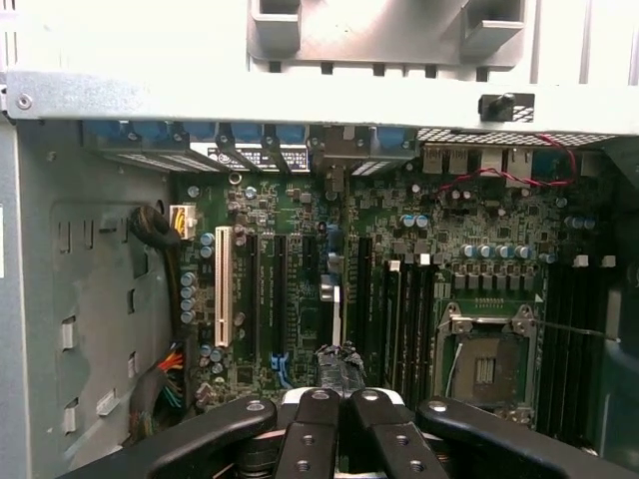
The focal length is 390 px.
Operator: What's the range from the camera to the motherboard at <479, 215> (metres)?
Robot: About 0.289 m
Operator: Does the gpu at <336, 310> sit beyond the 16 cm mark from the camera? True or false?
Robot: True
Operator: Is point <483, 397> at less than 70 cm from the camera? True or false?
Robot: True
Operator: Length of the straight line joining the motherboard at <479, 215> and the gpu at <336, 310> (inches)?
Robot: About 5.5 in
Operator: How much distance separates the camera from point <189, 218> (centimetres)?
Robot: About 26.9 cm
